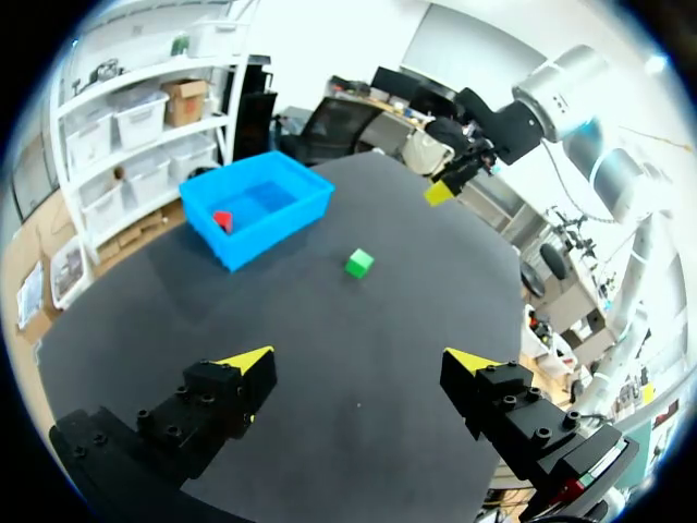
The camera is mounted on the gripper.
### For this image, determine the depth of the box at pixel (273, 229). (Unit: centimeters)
Somewhere near 32.3 cm.

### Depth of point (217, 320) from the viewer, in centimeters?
It's roughly 24.2 cm from the lens.

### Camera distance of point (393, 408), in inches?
Somewhere near 10.0 in.

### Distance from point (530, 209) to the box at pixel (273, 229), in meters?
Roughly 3.046 m in a straight line.

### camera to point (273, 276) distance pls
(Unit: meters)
Maybe 0.317 m.

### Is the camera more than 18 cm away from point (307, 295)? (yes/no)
yes

